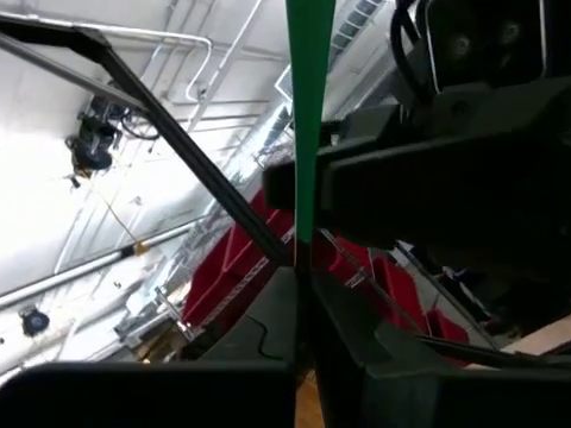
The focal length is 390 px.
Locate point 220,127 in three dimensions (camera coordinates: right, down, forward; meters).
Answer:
(-0.766, -1.008, 4.471)

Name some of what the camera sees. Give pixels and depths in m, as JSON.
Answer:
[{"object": "handle", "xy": [308, 131], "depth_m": 0.093}]

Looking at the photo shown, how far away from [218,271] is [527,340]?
1768mm

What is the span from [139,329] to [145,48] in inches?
141.70

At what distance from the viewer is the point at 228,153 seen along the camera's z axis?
489.1 cm

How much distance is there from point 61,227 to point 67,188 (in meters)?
0.53

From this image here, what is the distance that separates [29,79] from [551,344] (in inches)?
122.14

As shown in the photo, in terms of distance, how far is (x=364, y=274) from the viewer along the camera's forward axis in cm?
162.3

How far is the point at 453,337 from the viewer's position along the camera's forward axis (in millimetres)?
1708

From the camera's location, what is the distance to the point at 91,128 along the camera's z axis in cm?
311.5

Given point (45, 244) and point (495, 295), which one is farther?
point (45, 244)

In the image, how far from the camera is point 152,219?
4.82 m

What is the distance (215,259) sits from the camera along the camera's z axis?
2.36 m

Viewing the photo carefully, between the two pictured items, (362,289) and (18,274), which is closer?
(362,289)

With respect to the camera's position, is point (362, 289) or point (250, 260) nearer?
point (362, 289)

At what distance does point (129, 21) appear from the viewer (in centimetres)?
273.4

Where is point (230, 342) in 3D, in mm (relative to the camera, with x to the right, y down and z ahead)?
(-9, 21, 63)

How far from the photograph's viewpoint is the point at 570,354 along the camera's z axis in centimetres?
55.7
